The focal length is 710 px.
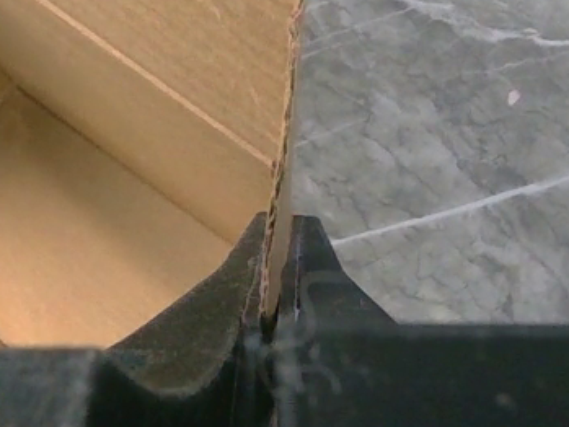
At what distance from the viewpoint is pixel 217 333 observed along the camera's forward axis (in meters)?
0.085

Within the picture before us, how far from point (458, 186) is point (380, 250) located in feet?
0.122

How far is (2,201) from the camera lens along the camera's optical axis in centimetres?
30.7

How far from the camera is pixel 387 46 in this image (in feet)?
0.883

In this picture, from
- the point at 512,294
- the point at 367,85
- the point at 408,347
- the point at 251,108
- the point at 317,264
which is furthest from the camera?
the point at 367,85

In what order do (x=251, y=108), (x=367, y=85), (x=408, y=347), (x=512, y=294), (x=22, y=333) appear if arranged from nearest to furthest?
(x=408, y=347) < (x=251, y=108) < (x=512, y=294) < (x=367, y=85) < (x=22, y=333)

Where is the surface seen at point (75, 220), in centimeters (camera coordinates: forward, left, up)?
(29.6, 8.5, -0.2)

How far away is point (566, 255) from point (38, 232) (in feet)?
0.685

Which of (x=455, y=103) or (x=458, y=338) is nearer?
(x=458, y=338)

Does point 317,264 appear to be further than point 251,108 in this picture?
No

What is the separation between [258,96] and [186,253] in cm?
15.8

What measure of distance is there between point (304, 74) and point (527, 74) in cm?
8.5

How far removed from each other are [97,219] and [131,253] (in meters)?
0.021

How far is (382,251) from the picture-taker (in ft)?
0.864

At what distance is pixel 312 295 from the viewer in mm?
96

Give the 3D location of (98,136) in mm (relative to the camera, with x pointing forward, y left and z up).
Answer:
(268, 70, 30)

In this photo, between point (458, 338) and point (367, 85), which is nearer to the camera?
point (458, 338)

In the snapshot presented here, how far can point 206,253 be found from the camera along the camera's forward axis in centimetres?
27.9

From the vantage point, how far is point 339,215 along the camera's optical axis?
10.59 inches

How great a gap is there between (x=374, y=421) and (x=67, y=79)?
0.199m

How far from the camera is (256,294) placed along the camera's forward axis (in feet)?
0.325

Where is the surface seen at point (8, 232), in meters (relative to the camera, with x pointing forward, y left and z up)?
(0.305, 0.116, -0.007)

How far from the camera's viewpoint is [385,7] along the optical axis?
271 mm
